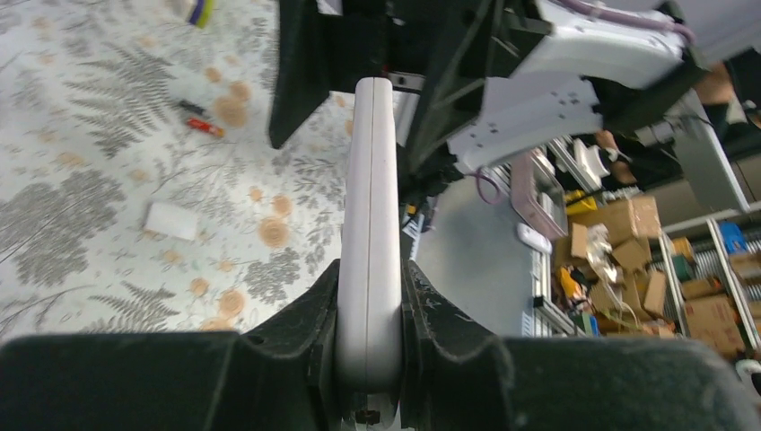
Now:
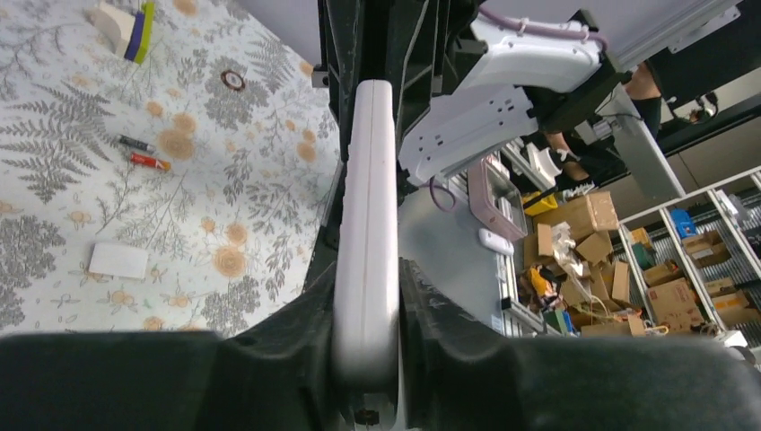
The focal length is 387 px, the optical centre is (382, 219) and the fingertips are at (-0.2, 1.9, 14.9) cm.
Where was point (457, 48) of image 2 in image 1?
[520, 27]
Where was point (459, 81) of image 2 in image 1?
[517, 63]
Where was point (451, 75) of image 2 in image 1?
[509, 56]
